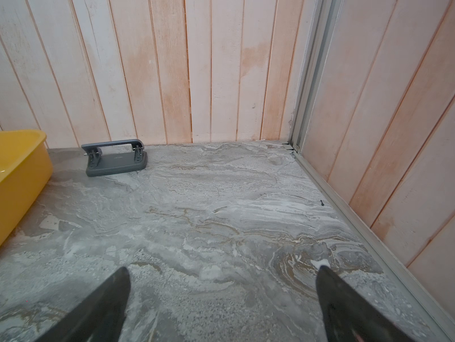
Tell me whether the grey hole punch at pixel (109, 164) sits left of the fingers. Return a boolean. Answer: true
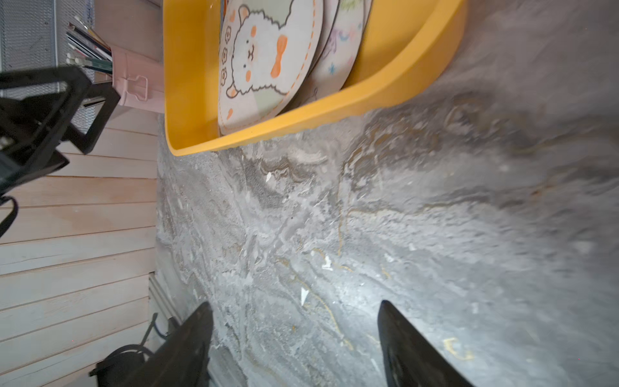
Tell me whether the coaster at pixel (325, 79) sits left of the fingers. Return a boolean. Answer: false
